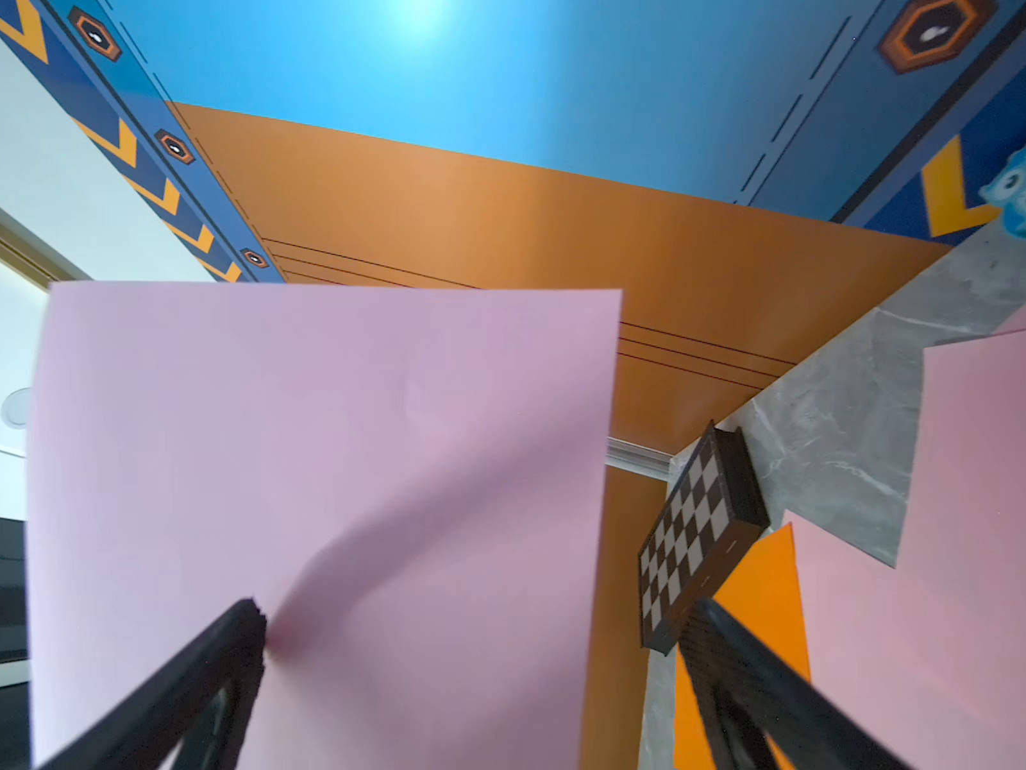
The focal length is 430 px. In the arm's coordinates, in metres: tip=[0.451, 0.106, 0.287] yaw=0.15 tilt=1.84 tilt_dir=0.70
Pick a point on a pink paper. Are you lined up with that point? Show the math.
Pink paper: at (339, 455)
Going straight down, the gripper lands at: (476, 622)
Error right in the picture ≈ 0.020 m (measured parallel to the ground, though from here the point appears left of the landing spot)
Error up in the picture ≈ -0.010 m (measured parallel to the ground, though from here the point appears above the landing spot)
Picture right, in the arm's axes = (cos(yaw), sin(yaw)) = (cos(0.15), sin(0.15)) = (0.989, 0.149)
Picture up, in the arm's axes = (-sin(yaw), cos(yaw)) = (-0.149, 0.989)
Move = error right × picture right + error up × picture up = 0.020 × (0.989, 0.149) + (-0.010) × (-0.149, 0.989) = (0.021, -0.007) m
Target = tip + move = (0.451, 0.106) + (0.021, -0.007) = (0.472, 0.099) m
Length of the move = √(0.021² + (-0.007)²) = 0.022 m
Lined up (within 0.02 m)? 0.022 ≥ 0.02, so no
